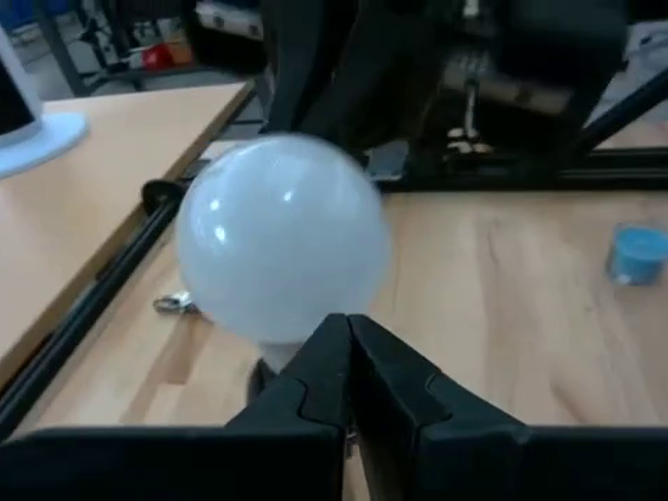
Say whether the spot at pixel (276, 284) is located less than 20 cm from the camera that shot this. Yes.
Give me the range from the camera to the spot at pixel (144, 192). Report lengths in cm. Around 66.9 cm.
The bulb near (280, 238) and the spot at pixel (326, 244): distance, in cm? Around 1.2 cm.
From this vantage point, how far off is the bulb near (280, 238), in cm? Around 11.0 cm.
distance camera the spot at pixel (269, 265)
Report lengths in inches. Around 4.3 in.
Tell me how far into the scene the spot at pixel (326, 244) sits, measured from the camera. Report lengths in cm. Around 11.3 cm.
